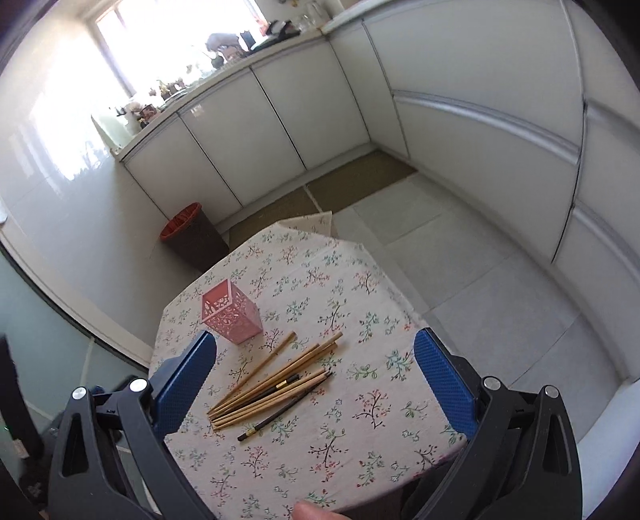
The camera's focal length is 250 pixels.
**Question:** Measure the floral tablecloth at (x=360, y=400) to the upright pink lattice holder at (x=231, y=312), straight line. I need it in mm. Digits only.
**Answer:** 254

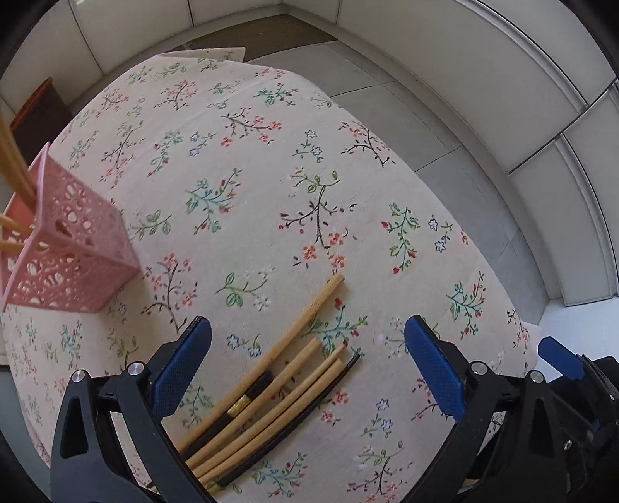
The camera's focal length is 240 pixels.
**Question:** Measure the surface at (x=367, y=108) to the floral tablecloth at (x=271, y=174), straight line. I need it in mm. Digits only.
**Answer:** 525

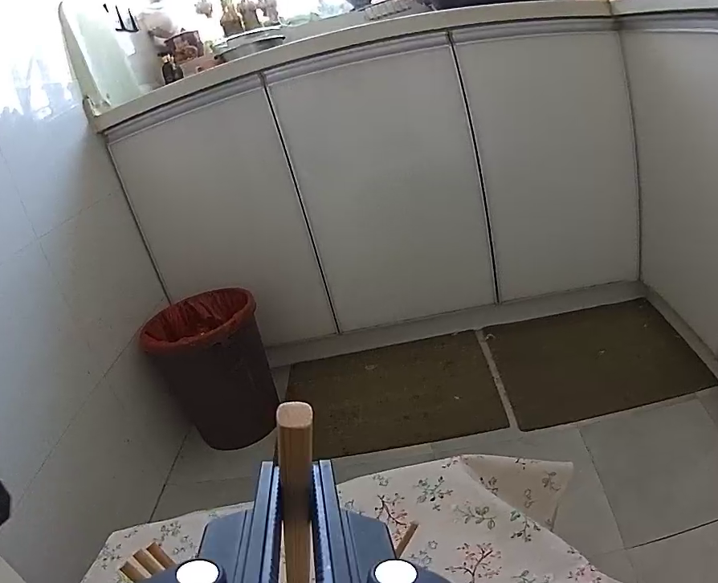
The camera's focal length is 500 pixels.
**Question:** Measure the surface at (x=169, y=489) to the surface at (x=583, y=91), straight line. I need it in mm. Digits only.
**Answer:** 1282

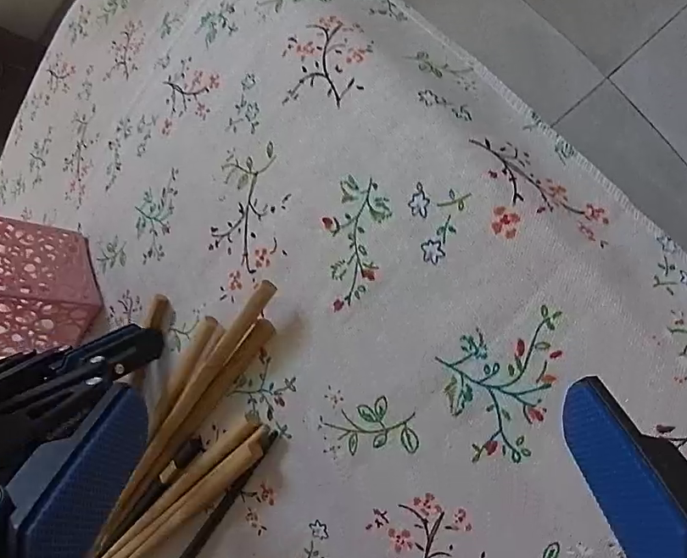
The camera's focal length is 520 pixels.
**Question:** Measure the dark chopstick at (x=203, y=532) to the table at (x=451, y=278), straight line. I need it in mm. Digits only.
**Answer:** 187

